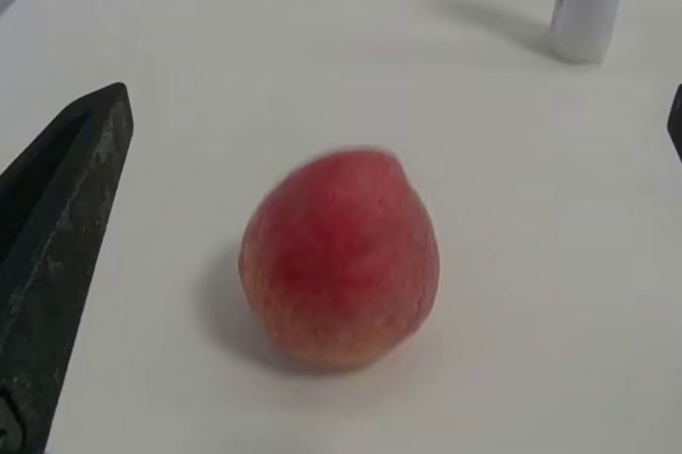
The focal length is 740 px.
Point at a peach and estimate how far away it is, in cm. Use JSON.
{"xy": [336, 257], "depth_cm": 24.0}
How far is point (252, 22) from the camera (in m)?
0.514
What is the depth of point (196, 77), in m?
0.452
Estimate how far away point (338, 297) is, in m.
0.241
